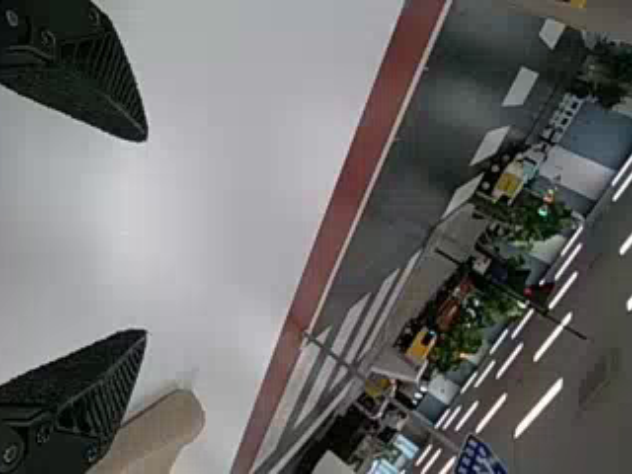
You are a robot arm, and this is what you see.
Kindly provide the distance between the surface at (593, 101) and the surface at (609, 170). 6.8 ft.
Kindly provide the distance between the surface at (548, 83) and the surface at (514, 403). 19.4 ft.
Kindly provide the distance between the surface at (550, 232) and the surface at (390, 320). 13.2 ft.
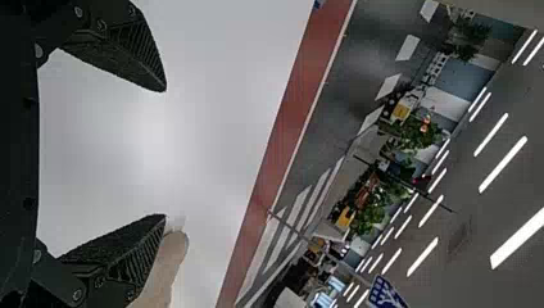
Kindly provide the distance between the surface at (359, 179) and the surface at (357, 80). 20.8 ft.
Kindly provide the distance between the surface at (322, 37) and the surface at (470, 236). 14.3 ft.
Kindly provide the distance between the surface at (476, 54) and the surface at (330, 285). 36.3 ft.
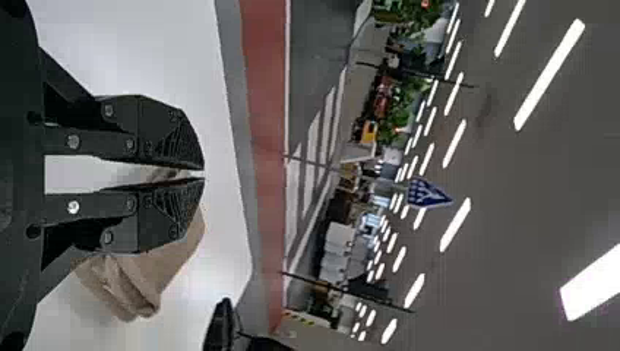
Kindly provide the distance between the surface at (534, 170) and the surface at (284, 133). 9.0 ft.
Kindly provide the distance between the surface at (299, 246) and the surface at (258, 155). 11.5 ft.
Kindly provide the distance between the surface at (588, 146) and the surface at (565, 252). 3.0 ft.
